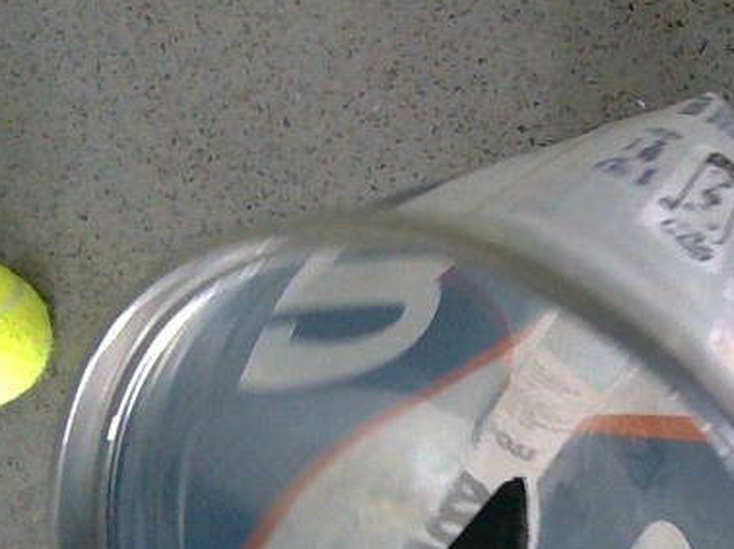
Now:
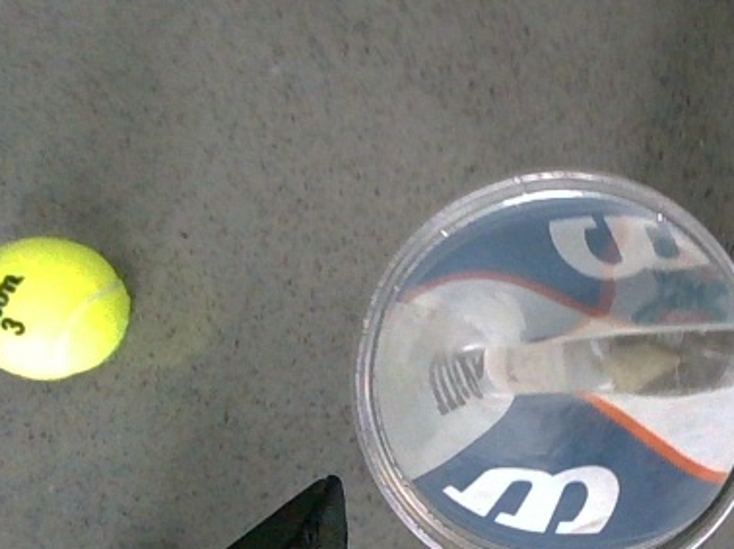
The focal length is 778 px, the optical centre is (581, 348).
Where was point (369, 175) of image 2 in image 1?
[272, 103]
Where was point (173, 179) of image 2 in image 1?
[51, 151]
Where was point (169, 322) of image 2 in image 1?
[98, 322]
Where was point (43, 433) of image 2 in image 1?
[7, 463]
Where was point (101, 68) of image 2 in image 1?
out of view
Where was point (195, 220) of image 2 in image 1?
[89, 196]
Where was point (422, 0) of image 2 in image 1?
out of view
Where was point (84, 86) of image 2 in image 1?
out of view
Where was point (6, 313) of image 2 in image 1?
out of view
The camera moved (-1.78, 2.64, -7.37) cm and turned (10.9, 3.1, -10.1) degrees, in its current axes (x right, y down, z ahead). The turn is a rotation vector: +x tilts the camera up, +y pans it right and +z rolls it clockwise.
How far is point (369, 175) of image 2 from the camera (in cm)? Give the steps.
Same point in image 1: (272, 103)
Lens distortion: small
Without the rotation = (272, 103) rotated by (-10.9, -3.1, 10.1) degrees = (272, 202)
Parallax in x = 272 - 369 = -97 px
Pixels from centre = 272 - 581 = -309 px
Depth = (focal length * move right - pixels from centre * move ahead) / parallax = (778 * (-1.78) - (-309) * (-7.37)) / (-97) = (-1384.84 - 2277.33) / (-97) = -3662.17 / (-97) = 37.8 cm
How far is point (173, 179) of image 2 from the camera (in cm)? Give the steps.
Same point in image 1: (51, 151)
Lens distortion: too large to triangulate
Estimated depth ~ 40.2 cm
